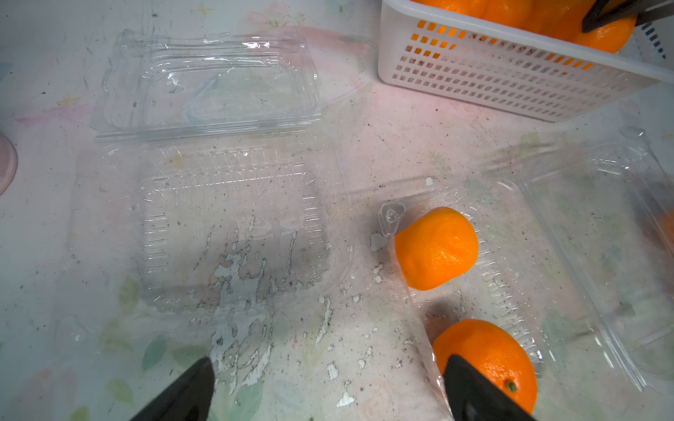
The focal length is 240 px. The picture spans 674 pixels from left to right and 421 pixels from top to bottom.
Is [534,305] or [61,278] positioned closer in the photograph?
[61,278]

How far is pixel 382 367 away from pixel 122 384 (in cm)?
22.0

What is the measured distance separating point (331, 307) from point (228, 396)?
0.110 metres

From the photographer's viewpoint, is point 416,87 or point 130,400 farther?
point 416,87

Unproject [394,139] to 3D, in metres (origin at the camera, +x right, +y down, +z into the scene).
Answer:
(0.081, -0.100, 0.296)

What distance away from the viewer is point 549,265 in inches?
10.76

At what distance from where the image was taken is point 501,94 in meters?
0.307

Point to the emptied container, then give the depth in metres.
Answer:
(233, 219), 0.242 metres

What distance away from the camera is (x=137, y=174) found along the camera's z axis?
0.797 ft

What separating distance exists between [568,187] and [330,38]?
0.371 metres

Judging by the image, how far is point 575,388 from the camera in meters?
0.238

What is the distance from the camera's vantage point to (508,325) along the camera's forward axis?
247mm

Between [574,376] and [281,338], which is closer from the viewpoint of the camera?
[281,338]

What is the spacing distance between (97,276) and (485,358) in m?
0.336

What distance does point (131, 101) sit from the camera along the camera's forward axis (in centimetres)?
26.6

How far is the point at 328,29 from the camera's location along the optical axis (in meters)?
0.336

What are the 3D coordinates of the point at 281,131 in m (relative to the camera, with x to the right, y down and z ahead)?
(-0.057, -0.103, 0.278)

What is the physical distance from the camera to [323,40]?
0.329 m
